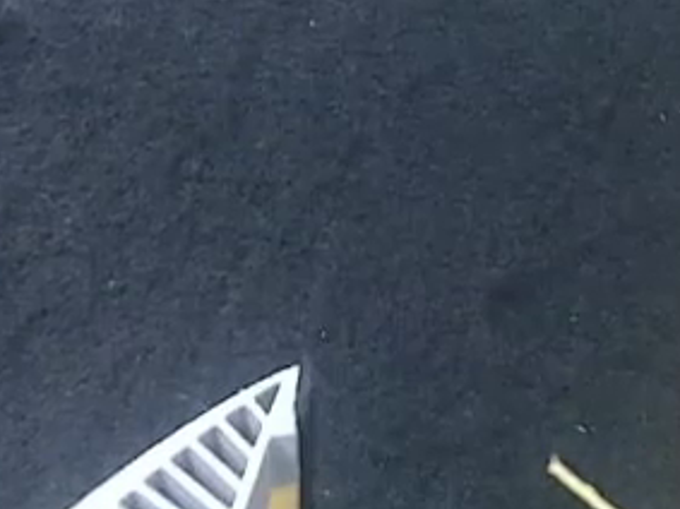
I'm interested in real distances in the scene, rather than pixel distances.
direct distance pixel (10, 464)–pixel (472, 406):
8cm
direct distance pixel (484, 423)–pixel (39, 330):
9cm
direct distance pixel (356, 430)–pixel (347, 82):
9cm
pixel (347, 82) depth (from camera):
25cm
pixel (39, 330) z distance from camera:
22cm
